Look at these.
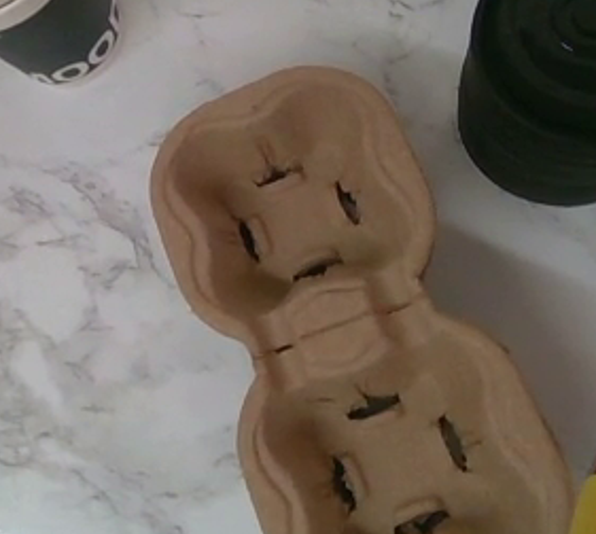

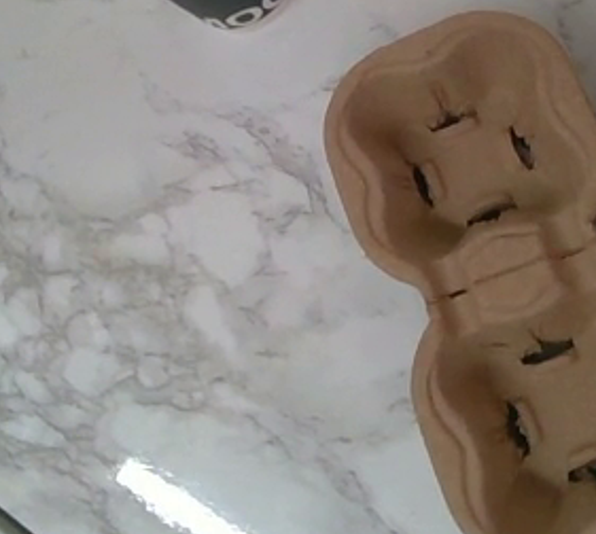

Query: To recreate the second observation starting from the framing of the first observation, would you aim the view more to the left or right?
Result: left
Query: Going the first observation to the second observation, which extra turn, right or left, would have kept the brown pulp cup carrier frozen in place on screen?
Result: right
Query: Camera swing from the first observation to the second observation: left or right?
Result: left
